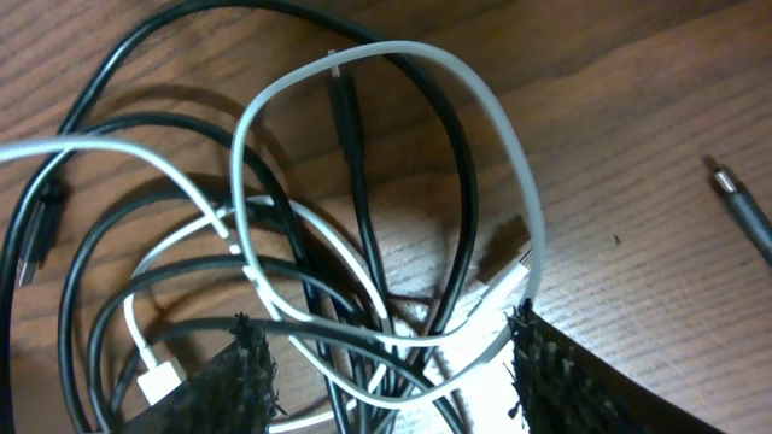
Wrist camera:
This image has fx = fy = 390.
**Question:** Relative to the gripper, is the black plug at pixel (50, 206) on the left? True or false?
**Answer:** true

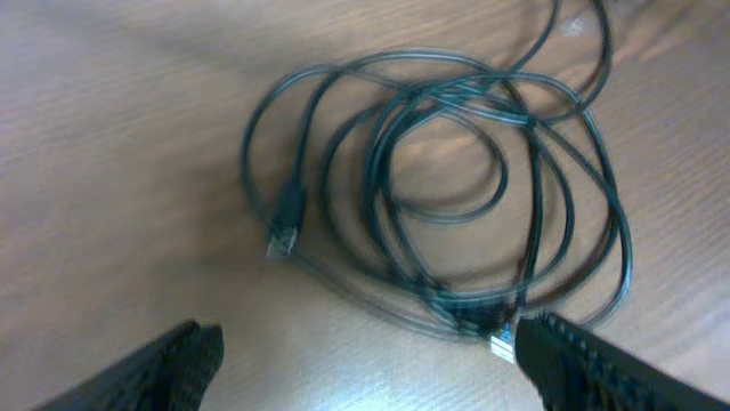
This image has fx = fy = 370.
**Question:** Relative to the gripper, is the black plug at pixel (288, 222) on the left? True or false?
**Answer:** true

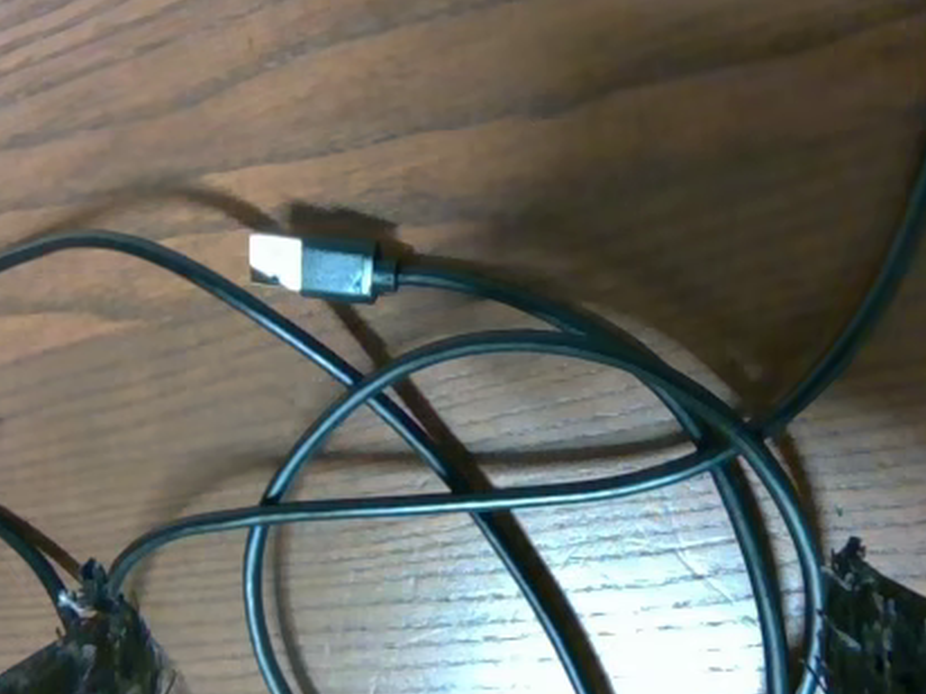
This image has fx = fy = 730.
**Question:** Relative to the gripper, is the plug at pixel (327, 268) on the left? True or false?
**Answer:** true

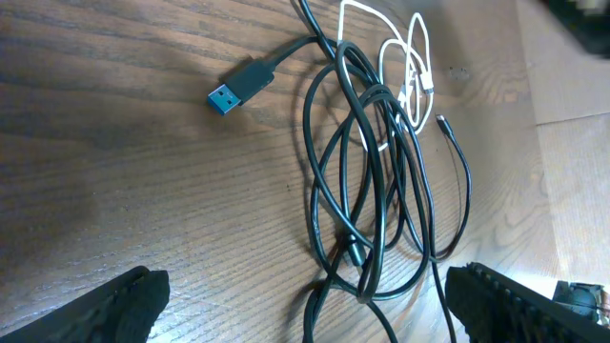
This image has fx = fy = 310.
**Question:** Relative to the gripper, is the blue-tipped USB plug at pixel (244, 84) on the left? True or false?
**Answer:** true

